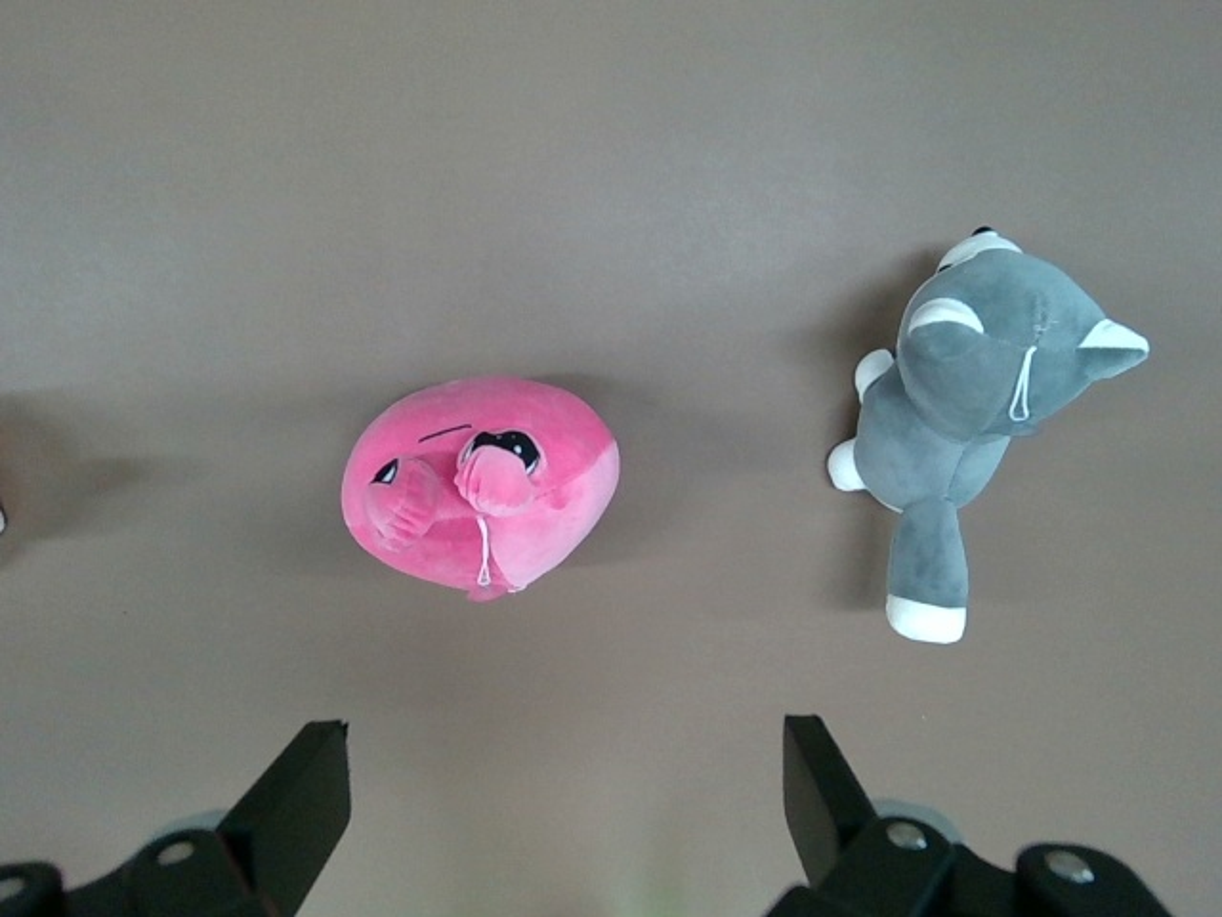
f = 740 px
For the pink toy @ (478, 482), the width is 6.5 inches.
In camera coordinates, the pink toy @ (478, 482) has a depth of 15.7 inches.
